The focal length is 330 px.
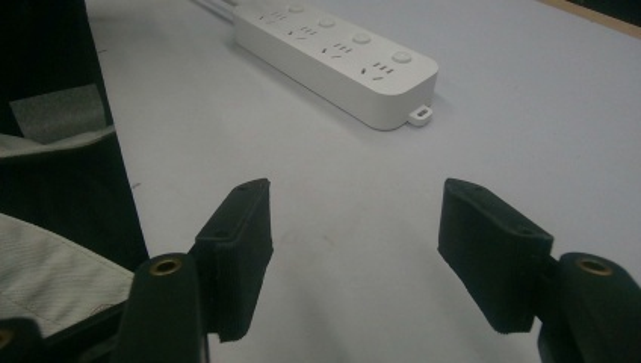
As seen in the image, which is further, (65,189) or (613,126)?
(613,126)

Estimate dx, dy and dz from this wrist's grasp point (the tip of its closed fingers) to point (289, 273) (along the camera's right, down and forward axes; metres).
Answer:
(-0.024, 0.040, 0.053)

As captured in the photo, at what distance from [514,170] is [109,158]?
0.29m

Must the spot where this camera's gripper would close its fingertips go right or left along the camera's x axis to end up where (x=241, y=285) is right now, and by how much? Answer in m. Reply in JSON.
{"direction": "left", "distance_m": 0.026}

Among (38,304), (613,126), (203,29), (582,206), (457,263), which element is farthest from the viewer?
(203,29)

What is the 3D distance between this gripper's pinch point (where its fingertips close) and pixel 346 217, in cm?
7.8

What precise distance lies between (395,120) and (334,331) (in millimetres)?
149

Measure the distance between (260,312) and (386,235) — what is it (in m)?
0.08

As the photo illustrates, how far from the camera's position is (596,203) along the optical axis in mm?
199

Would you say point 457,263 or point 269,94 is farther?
point 269,94

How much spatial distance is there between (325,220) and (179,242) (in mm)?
81

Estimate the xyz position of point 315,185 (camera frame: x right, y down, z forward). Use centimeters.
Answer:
(-0.3, 0.3, 20.5)

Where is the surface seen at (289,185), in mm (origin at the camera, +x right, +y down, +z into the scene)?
(-19, 3, 204)

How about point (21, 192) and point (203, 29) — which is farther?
point (203, 29)

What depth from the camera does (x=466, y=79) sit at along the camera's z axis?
0.952ft

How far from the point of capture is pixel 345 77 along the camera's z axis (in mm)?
234

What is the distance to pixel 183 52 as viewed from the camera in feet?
1.02

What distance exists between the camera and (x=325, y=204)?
0.639 feet

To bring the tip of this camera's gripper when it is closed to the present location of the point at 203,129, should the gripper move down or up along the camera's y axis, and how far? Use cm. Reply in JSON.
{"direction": "up", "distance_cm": 4.4}

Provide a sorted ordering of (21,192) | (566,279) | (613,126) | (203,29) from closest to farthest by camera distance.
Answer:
(566,279)
(21,192)
(613,126)
(203,29)

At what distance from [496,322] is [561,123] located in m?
0.24

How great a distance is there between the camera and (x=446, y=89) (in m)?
0.28

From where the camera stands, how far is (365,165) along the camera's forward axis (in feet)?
0.71

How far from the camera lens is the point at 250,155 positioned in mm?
221

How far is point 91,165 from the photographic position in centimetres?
24.6

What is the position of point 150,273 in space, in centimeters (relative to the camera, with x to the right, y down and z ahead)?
(-3.4, 1.8, 6.5)

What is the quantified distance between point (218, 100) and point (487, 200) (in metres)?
0.23
